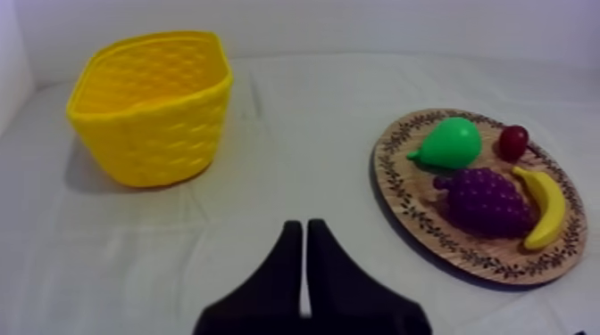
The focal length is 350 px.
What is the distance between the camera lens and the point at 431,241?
33.5 cm

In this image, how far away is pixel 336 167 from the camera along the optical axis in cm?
43.8

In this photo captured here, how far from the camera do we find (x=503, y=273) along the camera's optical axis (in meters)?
0.299

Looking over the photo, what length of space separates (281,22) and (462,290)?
1.889 feet

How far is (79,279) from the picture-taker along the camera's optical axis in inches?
11.38

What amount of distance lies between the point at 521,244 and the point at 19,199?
2.127ft

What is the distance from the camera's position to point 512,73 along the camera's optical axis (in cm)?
73.3

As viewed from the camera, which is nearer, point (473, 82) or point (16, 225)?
point (16, 225)

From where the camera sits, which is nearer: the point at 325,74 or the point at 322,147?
the point at 322,147

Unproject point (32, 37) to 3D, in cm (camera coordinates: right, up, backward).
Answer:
(-54.7, 27.2, -51.0)

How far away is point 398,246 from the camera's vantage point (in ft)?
1.127

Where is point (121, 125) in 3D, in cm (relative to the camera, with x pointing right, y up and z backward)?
(-17.3, 4.4, -30.3)

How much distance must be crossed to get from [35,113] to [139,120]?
16.38 inches

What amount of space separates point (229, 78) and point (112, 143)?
0.143m

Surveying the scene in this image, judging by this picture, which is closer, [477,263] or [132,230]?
[477,263]

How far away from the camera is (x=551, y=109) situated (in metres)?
0.605

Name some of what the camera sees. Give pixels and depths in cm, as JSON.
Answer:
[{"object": "pear", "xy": [451, 143], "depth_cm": 40.5}]

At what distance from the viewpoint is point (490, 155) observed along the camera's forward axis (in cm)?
46.6
